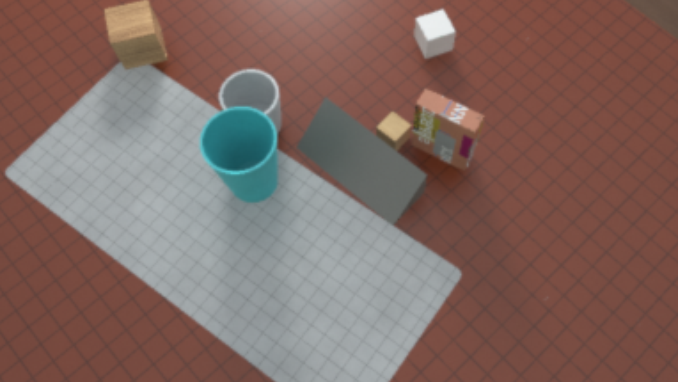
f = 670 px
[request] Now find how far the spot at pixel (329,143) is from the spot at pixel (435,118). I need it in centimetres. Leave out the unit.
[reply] 13.4
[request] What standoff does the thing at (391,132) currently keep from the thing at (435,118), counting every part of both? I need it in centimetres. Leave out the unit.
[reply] 0.7
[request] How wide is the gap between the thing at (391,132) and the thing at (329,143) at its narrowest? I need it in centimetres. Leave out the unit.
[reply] 1.6
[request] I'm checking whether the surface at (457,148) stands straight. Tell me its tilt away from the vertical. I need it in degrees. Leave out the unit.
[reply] 0
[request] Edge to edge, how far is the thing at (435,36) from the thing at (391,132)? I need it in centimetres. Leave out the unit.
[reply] 10.4
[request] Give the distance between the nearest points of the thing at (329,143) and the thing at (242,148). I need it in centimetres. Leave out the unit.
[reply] 3.6
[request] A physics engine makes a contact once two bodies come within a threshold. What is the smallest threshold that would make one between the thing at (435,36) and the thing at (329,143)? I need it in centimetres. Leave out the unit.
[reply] 14.4
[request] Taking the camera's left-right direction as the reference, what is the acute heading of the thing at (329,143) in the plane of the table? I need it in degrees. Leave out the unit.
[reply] 43
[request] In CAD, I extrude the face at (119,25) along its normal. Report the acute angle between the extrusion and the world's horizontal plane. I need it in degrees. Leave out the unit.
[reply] 90
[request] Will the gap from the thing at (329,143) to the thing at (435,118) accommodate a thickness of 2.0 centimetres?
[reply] yes
